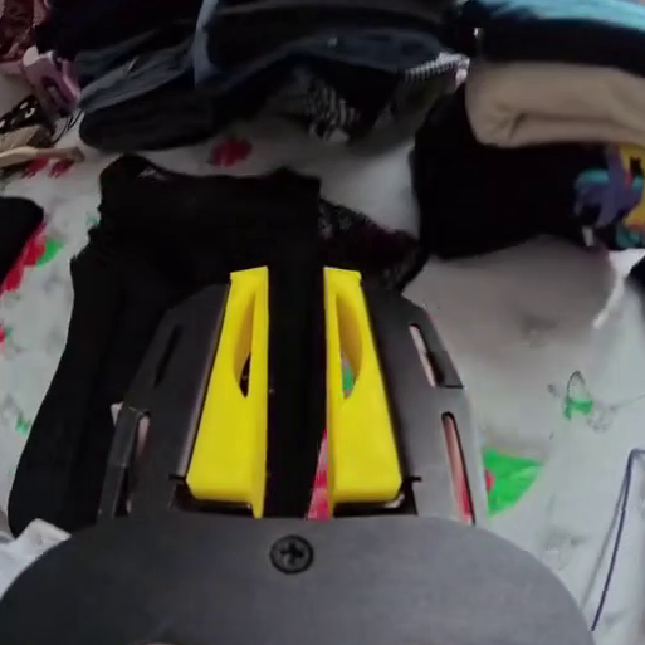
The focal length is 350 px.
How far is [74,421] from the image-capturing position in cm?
34.3

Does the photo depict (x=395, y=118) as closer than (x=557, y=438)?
No

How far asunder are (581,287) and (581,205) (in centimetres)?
11.8

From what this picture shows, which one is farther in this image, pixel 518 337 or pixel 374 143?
pixel 374 143

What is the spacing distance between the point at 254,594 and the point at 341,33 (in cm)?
40.5

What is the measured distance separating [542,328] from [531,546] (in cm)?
21.5

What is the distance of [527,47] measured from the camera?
0.735 ft

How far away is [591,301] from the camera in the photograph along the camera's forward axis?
34.7cm

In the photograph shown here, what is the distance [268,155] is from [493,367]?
1.441ft

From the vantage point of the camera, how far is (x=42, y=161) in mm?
645

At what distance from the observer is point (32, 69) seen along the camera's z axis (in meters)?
0.624

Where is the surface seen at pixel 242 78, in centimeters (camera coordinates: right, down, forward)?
(-9.3, -30.2, 36.4)

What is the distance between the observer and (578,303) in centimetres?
34.9

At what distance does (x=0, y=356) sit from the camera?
1.357 ft

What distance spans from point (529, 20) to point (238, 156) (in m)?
0.455

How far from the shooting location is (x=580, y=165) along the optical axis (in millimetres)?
265

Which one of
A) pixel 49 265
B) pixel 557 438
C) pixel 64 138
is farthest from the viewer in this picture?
pixel 64 138

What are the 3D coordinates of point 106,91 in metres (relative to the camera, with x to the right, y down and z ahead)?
(-0.398, -0.429, 0.486)

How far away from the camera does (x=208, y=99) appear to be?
499 mm

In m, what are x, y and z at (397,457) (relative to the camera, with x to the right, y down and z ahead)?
(0.016, 0.027, 0.069)

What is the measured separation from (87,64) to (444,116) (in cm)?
63.7

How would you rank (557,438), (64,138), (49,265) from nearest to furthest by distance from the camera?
1. (557,438)
2. (49,265)
3. (64,138)

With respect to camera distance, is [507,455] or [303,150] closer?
[507,455]
